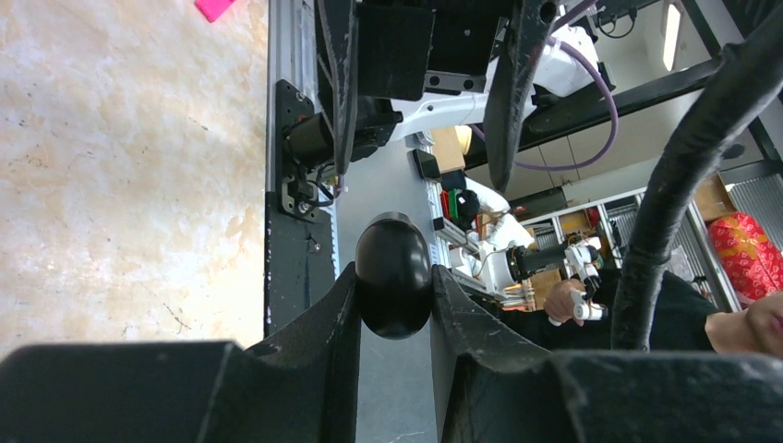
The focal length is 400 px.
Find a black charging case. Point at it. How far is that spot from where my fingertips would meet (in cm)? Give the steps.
Where the fingertips would meet: at (398, 273), depth ≈ 14.9 cm
Black charging case: at (392, 271), depth ≈ 11.6 cm
Forward = object depth - fingertip depth = 11.6 - 14.9 = -3.3 cm
Right of the fingertips ≈ -0.1 cm
Down from the fingertips ≈ -0.5 cm
Straight-line distance = √(forward² + right² + down²) = √((-3.3)² + (-0.1)² + (-0.5)²) = 3.3 cm
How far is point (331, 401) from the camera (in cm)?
7.0
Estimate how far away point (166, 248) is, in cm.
33.7
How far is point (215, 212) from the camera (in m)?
0.394
